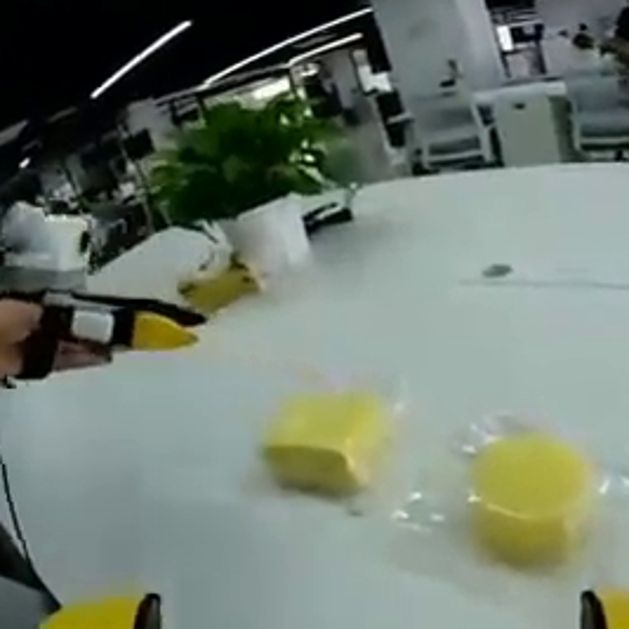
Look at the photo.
Question: Between the claim that the potted plant is further left than the round block at x=531, y=495 and the claim that the round block at x=531, y=495 is further left than the potted plant, which is correct, the second claim or the first claim?
a: the first claim
b: the second claim
Answer: a

Question: Between the claim that the round block at x=531, y=495 is further left than the potted plant and the claim that the potted plant is further left than the round block at x=531, y=495, which is correct, the second claim or the first claim?
a: the second claim
b: the first claim
Answer: a

